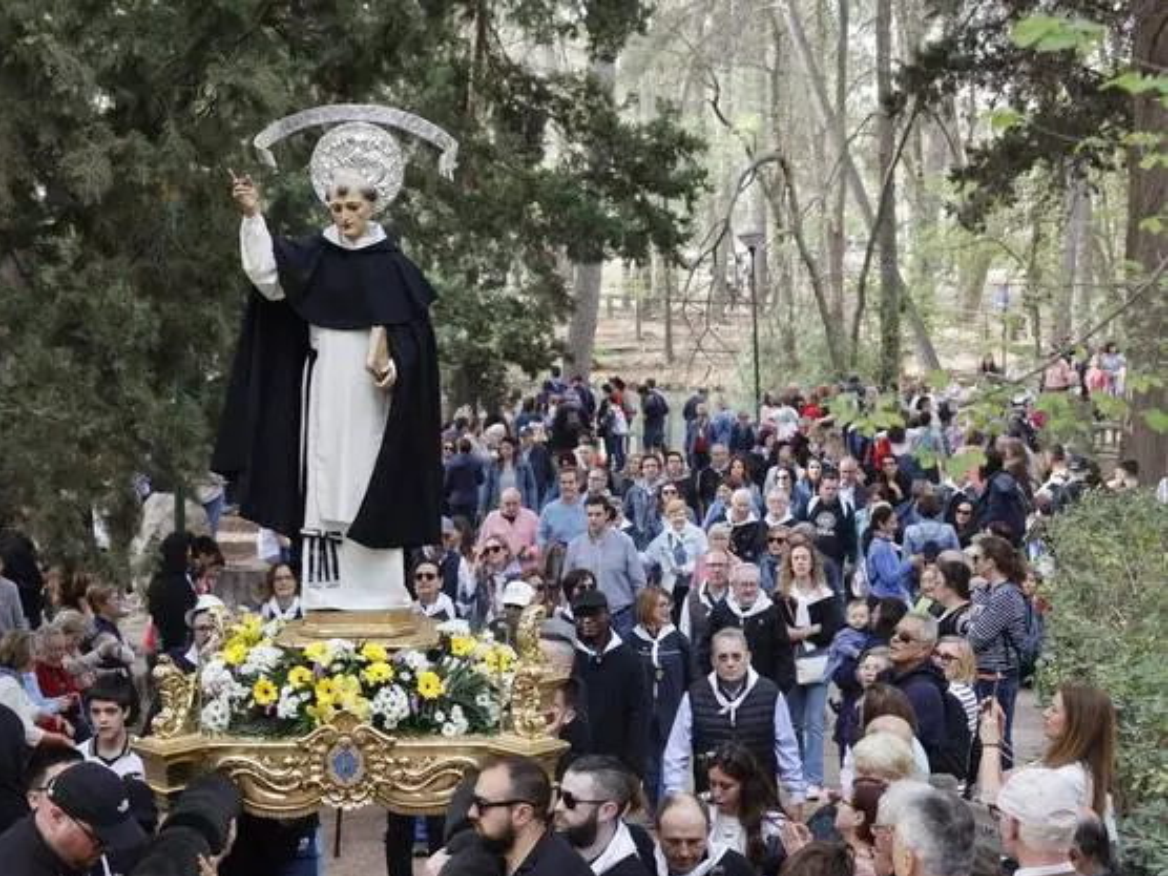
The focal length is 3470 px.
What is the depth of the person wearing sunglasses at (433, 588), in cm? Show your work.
Endpoints: (419, 563), (445, 622)
True span: about 39.2 cm
Span in pixels = sqrt((445 - 419)^2 + (622 - 563)^2) = 64 px
Distance from the camera = focal length * true span / span in pixels = 3470 * 39.2 / 64 = 2125.4 cm
